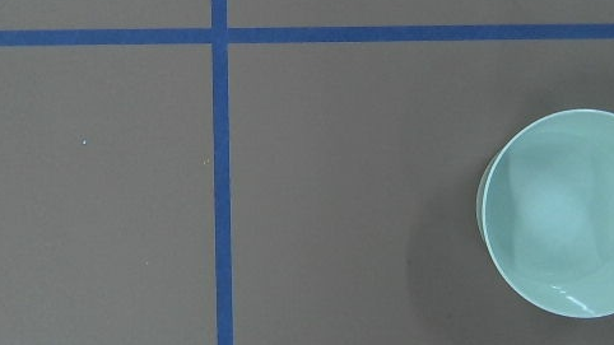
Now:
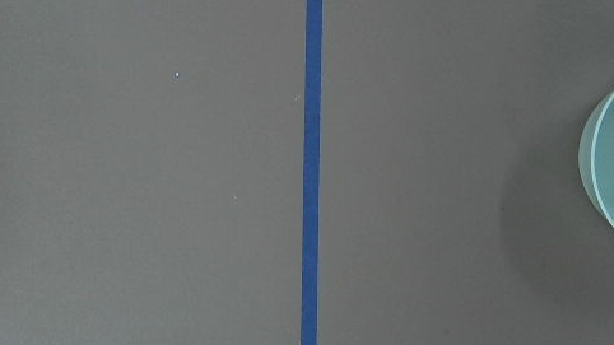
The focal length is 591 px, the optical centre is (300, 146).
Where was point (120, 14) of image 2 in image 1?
[23, 84]
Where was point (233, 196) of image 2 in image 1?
[145, 263]
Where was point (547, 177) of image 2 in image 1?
[448, 230]
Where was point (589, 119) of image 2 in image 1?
[483, 175]
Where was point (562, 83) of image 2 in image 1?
[458, 140]
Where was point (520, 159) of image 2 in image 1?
[423, 214]
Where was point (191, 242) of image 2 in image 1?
[103, 311]
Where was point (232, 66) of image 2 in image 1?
[140, 133]
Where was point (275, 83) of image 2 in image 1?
[184, 148]
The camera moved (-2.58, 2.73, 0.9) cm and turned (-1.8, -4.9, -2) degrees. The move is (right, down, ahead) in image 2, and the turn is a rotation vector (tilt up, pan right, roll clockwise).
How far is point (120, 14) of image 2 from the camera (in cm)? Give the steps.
Same point in image 1: (23, 84)
Lens distortion: small
Corrected for the turn = (23, 84) rotated by (1.8, 4.9, 2) degrees = (84, 59)
Shift in y = 59 - 14 = 45 px
Pixels from centre = 59 - 146 = -87 px
Depth = (focal length · move down - pixels from centre · move ahead) / shift = (591 · 2.73 - (-87) · 0.9) / 45 = (1613.43 - (-78.3)) / 45 = 1691.73 / 45 = 37.6 cm
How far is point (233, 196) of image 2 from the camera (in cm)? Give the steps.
Same point in image 1: (145, 263)
Lens distortion: small
Corrected for the turn = (145, 263) rotated by (1.8, 4.9, 2) degrees = (195, 237)
Shift in y = 237 - 196 = 41 px
Pixels from centre = 237 - 146 = 91 px
Depth = (focal length · move down - pixels from centre · move ahead) / shift = (591 · 2.73 - 91 · 0.9) / 41 = (1613.43 - 81.9) / 41 = 1531.53 / 41 = 37.4 cm
